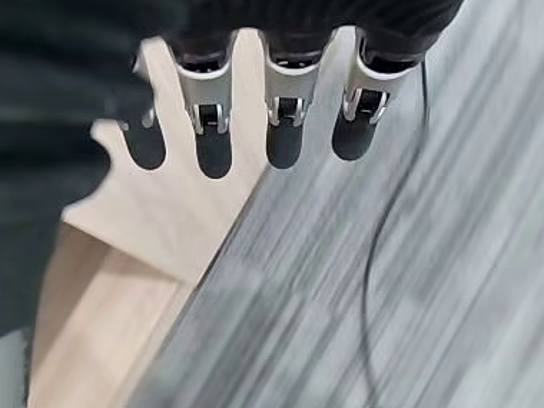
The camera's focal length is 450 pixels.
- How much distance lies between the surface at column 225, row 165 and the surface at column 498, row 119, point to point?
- 58 centimeters
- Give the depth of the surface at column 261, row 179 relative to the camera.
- 67 centimeters
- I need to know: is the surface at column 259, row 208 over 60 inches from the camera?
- No
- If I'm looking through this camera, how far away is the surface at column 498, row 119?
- 67 centimeters
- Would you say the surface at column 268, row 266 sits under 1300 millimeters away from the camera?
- Yes
